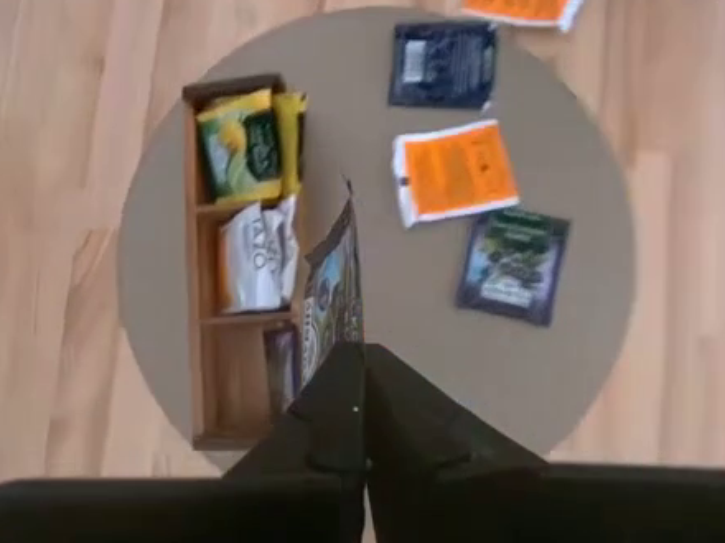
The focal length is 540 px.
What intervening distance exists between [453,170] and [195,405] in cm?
24.3

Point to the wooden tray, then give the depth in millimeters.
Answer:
[211,306], 365 millimeters

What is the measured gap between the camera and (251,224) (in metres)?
0.338

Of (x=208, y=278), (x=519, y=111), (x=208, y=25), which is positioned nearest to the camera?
(x=208, y=278)

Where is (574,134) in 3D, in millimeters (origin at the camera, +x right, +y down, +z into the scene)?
(148, -97, 394)

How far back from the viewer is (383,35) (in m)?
0.413

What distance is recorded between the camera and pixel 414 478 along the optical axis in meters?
0.067

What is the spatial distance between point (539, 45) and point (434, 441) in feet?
1.327

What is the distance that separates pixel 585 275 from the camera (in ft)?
1.247

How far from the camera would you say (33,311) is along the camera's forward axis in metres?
0.409

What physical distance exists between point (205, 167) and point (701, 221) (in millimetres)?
339

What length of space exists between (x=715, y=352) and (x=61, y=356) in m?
0.471

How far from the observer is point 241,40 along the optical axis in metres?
0.424

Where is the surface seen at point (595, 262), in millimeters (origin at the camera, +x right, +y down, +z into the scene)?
(158, -6, 381)

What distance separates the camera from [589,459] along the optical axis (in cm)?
36.7

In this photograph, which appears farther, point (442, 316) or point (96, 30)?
point (96, 30)

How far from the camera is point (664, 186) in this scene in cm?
38.6

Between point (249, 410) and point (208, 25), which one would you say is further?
point (208, 25)
